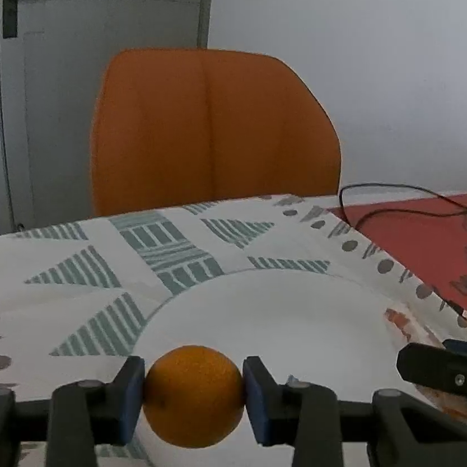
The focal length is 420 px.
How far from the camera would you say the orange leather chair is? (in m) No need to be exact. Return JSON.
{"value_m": 0.65}
